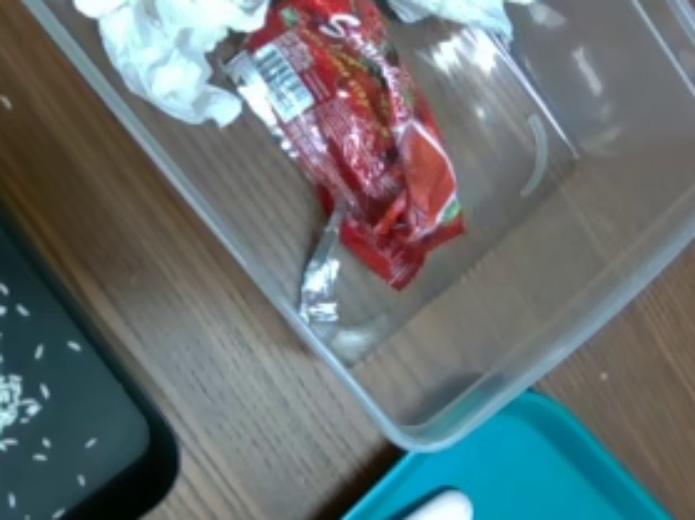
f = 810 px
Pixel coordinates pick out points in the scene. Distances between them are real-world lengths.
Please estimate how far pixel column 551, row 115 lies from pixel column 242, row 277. Roughly 16.9 centimetres in a straight line.
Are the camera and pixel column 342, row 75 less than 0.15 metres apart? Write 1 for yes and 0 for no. 0
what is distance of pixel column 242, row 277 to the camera Close to 37.1 centimetres.
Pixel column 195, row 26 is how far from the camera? That's 32.4 centimetres.
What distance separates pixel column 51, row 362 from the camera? About 34.2 centimetres.
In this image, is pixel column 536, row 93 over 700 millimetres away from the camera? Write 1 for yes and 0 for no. 0
